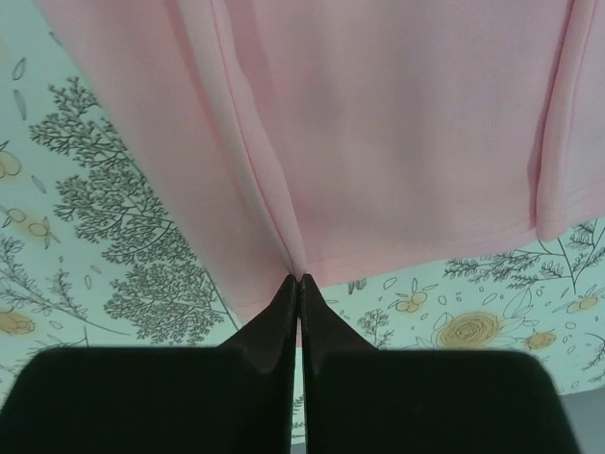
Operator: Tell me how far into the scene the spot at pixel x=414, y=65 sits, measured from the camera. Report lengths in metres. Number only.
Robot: 0.124
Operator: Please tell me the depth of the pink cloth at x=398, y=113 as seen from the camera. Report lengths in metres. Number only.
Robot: 0.134
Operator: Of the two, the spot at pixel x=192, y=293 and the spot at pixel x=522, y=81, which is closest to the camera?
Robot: spot at pixel x=522, y=81
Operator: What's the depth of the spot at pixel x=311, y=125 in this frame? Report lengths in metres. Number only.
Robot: 0.135
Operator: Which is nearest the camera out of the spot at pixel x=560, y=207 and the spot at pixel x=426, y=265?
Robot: spot at pixel x=560, y=207
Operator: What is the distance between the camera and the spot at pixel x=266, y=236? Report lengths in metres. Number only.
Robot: 0.157
